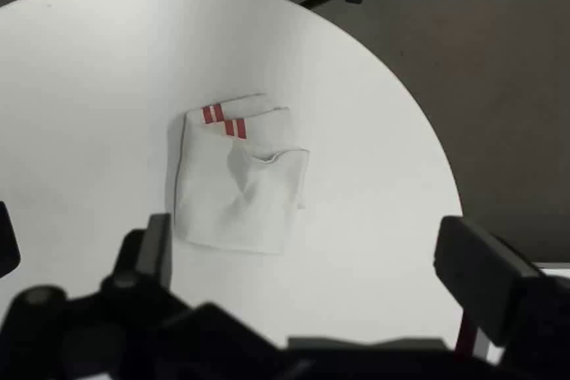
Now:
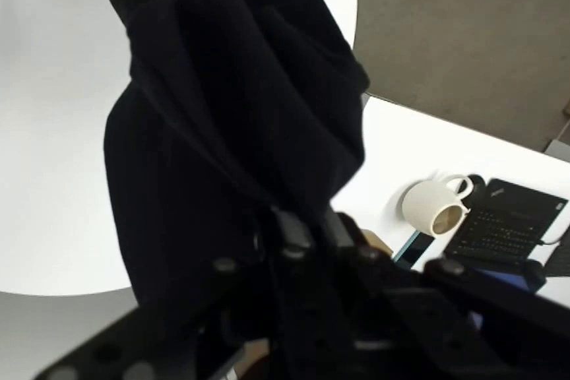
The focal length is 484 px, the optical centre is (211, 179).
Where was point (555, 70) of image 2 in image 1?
out of view
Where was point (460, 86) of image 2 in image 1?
out of view
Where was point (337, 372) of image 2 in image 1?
on the gripper
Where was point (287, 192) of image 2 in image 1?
moved
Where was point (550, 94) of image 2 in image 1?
out of view
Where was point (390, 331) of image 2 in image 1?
on the gripper
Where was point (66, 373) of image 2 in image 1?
on the gripper
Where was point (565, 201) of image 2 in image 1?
out of view
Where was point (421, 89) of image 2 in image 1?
[542, 189]
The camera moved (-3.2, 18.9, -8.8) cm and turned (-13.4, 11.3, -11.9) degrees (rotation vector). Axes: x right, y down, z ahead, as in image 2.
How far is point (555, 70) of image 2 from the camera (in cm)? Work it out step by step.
In image 1: out of view, so can't triangulate
Depth ≈ 217.0 cm
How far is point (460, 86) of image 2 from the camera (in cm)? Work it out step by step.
In image 1: out of view, so can't triangulate
Depth ≈ 204.0 cm
